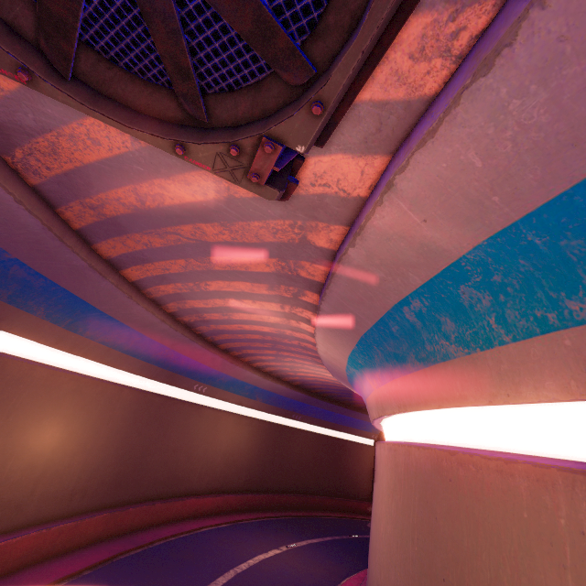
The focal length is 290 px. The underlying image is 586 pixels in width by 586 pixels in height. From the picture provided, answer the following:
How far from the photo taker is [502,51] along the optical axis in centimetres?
280

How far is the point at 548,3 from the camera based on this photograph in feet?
8.04

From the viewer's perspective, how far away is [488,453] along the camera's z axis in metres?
5.32

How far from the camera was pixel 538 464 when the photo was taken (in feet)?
14.0

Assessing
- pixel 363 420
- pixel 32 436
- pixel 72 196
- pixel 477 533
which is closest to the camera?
pixel 477 533

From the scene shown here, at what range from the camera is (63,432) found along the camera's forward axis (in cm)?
1382

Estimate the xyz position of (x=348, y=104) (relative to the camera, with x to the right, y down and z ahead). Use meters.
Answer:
(0.70, -2.39, 3.72)

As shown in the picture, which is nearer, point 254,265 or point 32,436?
point 254,265

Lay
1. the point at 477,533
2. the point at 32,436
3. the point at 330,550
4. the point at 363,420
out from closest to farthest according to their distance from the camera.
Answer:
the point at 477,533 < the point at 32,436 < the point at 330,550 < the point at 363,420

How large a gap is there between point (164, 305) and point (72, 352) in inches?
173

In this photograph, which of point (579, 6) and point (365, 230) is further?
point (365, 230)

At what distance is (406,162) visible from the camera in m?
4.08

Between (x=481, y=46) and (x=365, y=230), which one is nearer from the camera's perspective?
(x=481, y=46)

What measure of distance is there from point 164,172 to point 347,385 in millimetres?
15427

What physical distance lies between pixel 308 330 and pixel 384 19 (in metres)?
11.9

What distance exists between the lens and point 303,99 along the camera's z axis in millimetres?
3625

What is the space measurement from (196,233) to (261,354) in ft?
48.0

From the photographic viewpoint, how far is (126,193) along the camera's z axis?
7.61m

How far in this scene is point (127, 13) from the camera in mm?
3576

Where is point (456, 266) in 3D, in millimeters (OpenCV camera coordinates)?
(2695, -430, 4832)

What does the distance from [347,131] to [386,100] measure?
76 cm

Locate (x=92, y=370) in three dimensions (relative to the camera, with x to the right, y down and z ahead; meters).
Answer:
(-10.51, 4.05, 15.33)

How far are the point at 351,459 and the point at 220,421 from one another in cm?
2073
